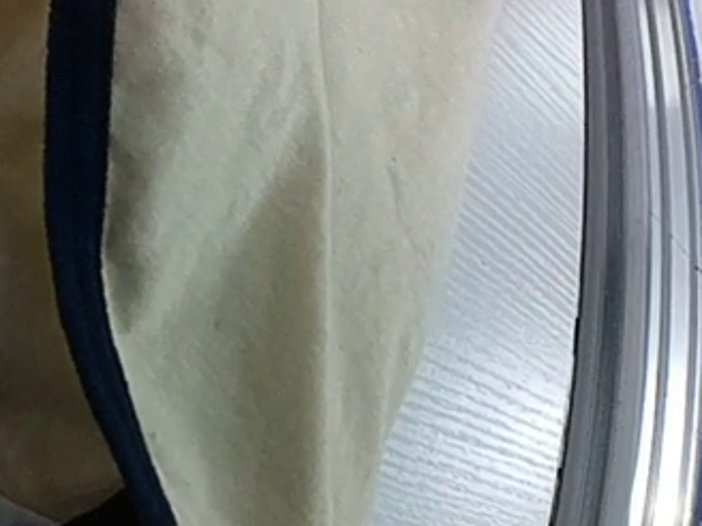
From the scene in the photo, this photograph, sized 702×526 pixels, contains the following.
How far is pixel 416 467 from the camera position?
163 millimetres

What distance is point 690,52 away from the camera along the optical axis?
335 millimetres

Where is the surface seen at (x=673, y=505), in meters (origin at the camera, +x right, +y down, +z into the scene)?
(0.119, 0.083, 0.236)

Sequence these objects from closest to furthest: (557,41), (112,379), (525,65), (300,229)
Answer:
1. (112,379)
2. (300,229)
3. (525,65)
4. (557,41)

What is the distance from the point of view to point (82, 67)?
0.09 m

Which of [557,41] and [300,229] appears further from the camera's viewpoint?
[557,41]

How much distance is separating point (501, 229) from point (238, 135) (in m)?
0.11

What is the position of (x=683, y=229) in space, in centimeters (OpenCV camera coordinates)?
(13.6, -1.5, 27.7)

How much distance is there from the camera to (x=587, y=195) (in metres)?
0.25

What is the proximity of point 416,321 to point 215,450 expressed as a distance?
0.07m

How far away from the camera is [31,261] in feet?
0.34

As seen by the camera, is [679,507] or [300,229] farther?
[679,507]

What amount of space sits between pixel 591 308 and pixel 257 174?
0.522 ft

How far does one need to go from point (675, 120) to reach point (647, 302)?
0.10 m

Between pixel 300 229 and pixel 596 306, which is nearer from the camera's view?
pixel 300 229

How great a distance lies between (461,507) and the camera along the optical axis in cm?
17.3

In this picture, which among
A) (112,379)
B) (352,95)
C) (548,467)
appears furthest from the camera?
(548,467)

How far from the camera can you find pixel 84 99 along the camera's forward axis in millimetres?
86

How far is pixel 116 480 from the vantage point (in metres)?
0.11

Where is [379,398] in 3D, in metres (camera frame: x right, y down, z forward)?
(0.006, 0.027, 0.142)

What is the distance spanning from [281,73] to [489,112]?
4.25 inches

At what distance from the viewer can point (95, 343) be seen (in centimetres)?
8.9

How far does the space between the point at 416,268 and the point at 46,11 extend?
0.301 ft
